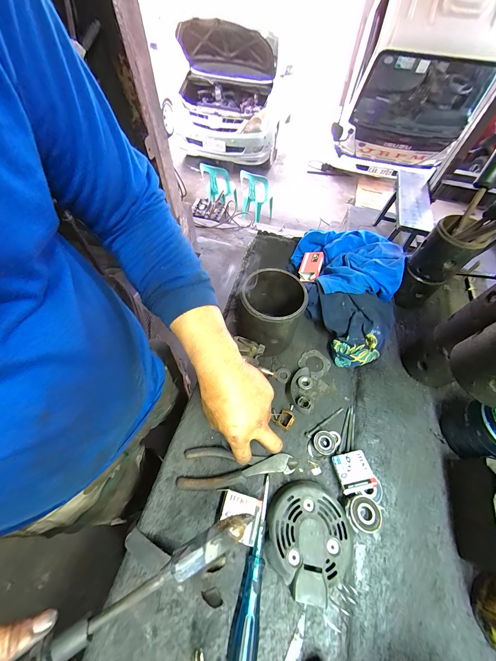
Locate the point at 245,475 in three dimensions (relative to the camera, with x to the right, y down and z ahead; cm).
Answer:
(-0.3, 21.6, 35.7)

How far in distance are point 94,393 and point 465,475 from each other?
499 millimetres

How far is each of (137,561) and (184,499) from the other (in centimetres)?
8.1

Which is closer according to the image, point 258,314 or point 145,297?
point 145,297

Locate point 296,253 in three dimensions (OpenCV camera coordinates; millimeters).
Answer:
(121, -190, 595)

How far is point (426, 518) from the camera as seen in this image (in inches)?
13.47

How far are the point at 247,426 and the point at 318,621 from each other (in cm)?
25.4

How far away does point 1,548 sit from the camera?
40.60 inches

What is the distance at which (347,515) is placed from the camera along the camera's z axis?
323 mm

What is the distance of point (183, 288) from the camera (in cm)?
29.7

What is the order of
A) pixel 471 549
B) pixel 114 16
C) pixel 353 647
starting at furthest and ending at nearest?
pixel 114 16, pixel 471 549, pixel 353 647

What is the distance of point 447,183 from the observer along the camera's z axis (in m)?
1.90

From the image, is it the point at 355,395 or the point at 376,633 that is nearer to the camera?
the point at 376,633

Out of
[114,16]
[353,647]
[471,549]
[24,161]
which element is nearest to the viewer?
[24,161]

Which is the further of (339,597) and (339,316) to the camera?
(339,316)

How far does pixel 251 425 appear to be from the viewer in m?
0.29

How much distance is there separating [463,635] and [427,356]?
0.35 metres

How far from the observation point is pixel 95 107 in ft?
0.66

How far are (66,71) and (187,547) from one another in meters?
0.42

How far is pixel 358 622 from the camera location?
28.9 cm

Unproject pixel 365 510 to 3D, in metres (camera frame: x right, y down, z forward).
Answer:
(0.161, 0.246, 0.329)

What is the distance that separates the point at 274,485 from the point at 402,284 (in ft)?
1.50

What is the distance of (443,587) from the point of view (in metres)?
0.31
